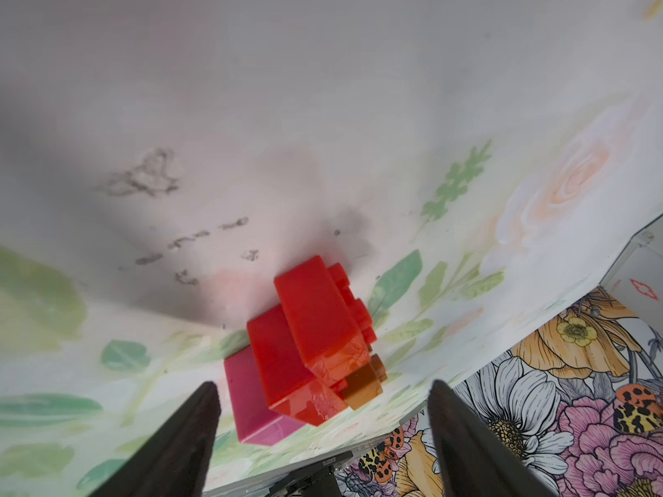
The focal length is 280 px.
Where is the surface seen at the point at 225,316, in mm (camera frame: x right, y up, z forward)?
(-40, -24, 105)

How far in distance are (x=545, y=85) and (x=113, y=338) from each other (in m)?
0.168

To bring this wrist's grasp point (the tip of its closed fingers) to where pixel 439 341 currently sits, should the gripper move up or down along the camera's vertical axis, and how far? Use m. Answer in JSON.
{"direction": "down", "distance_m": 0.039}

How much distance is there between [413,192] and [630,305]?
0.662 meters

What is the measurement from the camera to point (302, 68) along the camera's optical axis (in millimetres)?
60

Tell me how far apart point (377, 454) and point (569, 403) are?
0.457 meters

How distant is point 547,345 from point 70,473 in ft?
2.670

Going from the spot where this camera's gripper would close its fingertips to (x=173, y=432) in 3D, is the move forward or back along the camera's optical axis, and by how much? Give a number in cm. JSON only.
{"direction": "back", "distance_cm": 2.6}

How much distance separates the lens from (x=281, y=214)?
8.5cm

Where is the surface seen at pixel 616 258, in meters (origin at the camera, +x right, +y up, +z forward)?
(0.450, -0.014, 0.450)

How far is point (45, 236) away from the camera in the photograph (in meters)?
0.059

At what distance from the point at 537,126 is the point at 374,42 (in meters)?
0.091

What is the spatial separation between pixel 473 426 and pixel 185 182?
3.89 inches

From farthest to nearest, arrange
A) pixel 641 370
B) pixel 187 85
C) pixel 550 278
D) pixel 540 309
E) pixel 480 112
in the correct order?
pixel 641 370, pixel 540 309, pixel 550 278, pixel 480 112, pixel 187 85

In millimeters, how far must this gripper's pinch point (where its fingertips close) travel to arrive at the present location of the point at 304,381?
9

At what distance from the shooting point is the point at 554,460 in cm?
58.7

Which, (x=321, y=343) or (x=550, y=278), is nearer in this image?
(x=321, y=343)

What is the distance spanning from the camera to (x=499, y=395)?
0.665m

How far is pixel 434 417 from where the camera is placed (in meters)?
0.099

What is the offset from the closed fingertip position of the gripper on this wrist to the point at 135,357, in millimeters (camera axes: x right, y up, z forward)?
(-68, 12, 2)

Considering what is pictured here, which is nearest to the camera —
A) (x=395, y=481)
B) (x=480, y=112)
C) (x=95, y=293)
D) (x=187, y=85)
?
(x=187, y=85)

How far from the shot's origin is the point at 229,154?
0.065m

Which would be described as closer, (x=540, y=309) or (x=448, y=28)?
(x=448, y=28)

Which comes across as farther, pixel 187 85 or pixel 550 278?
pixel 550 278

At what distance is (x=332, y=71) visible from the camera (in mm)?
63

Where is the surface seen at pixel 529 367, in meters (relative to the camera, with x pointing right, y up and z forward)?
(0.453, -0.255, 0.655)

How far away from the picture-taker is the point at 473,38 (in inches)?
2.93
